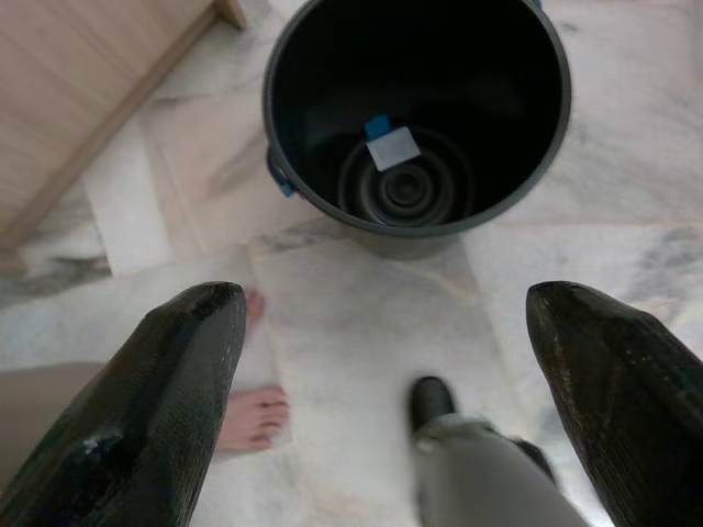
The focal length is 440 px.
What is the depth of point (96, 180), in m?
0.75
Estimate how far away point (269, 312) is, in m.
0.69
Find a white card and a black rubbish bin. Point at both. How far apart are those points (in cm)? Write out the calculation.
White card: pixel (393, 148), depth ≈ 69.3 cm
Black rubbish bin: pixel (457, 145), depth ≈ 65.1 cm
Offset in the image plane ≈ 9.0 cm
Depth offset = 69.3 - 65.1 = 4.2 cm
Total distance = sqrt(offset in the image plane^2 + depth offset^2) = sqrt(9.0^2 + 4.2^2) = 9.9 cm
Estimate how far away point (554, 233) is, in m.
0.67
